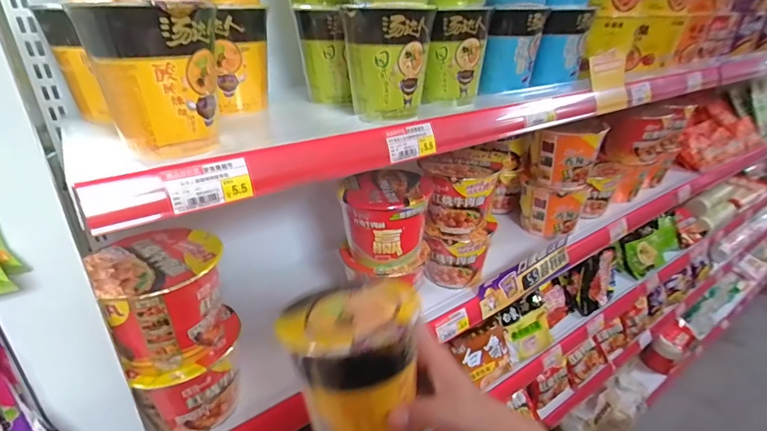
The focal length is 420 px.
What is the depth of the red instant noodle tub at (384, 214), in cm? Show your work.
Endpoints: (384, 168), (384, 274)
Physical span ≈ 15.2 cm
Apparent span = 274 − 168 = 106 px
Depth = focal length × physical span ÷ apparent span = 420 × 15.2 ÷ 106 = 60.2 cm
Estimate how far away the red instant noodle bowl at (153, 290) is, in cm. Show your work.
Endpoints: (161, 229), (160, 368)
Physical span ≈ 14.9 cm
Apparent span = √((161 − 160)² + (368 − 229)²) = 139 px
Depth = focal length × physical span ÷ apparent span = 420 × 14.9 ÷ 139 = 45.0 cm
